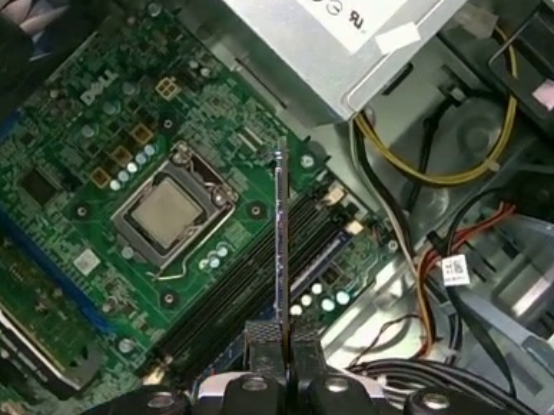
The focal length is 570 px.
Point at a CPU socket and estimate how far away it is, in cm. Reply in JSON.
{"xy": [183, 202], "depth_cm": 34.0}
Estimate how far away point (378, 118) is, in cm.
35.6
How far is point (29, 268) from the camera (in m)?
0.320
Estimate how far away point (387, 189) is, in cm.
34.5
